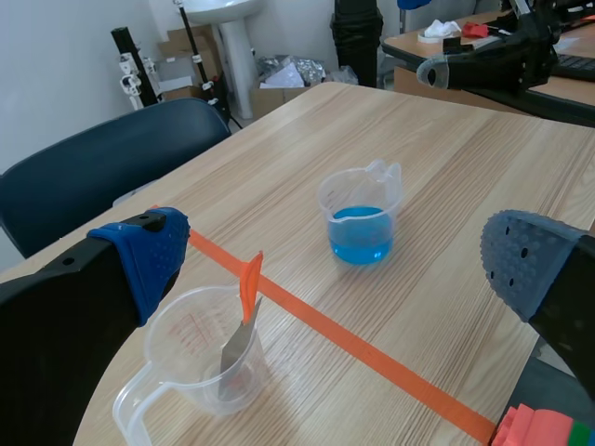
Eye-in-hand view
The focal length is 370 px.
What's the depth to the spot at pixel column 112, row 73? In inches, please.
About 67.4 in from the camera.
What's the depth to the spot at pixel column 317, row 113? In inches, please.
About 29.9 in from the camera.
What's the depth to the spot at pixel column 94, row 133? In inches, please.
About 26.8 in from the camera.
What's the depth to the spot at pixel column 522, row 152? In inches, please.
About 22.0 in from the camera.
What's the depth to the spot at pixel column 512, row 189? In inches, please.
About 19.7 in from the camera.
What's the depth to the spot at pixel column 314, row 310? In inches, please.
About 15.7 in from the camera.
